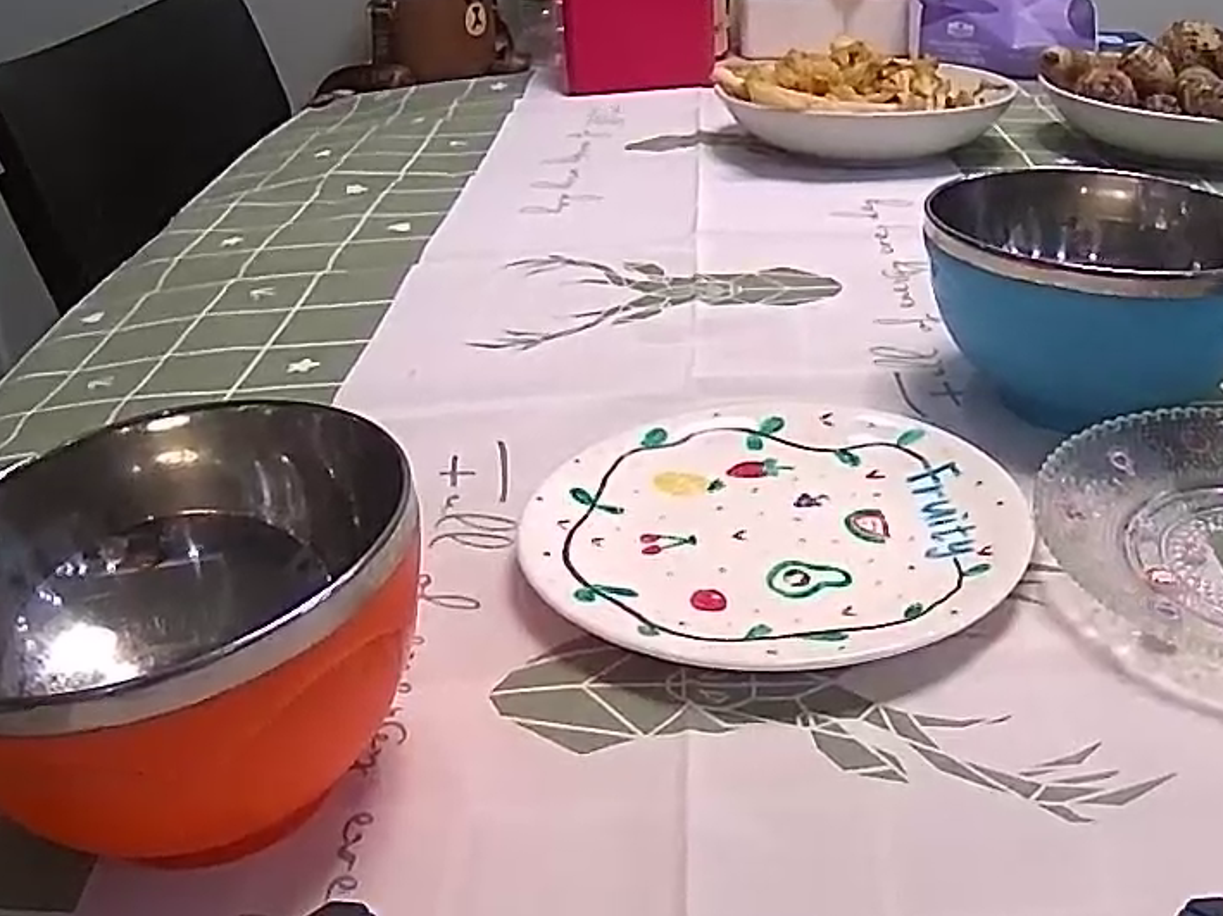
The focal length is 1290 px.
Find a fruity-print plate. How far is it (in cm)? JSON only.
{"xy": [775, 532], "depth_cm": 37.3}
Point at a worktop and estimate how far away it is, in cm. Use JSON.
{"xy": [219, 218], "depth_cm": 69.6}
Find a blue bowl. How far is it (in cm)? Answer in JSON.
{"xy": [1099, 295], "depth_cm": 37.7}
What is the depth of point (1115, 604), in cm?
34.6
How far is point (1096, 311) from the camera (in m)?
0.383
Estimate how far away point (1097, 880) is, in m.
0.261
